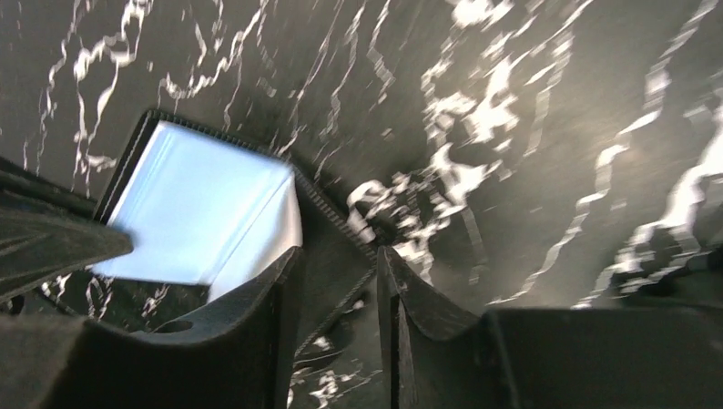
(1) Not the pixel distance, the real one: how far is pixel [6, 270] from pixel [116, 27]?
Solution: 0.165 m
(2) Distance of pixel [6, 270] from the lens?
Solution: 0.171 m
(3) Could you check which is nearer to the camera, pixel [106, 398] or pixel [186, 336]?
Solution: pixel [106, 398]
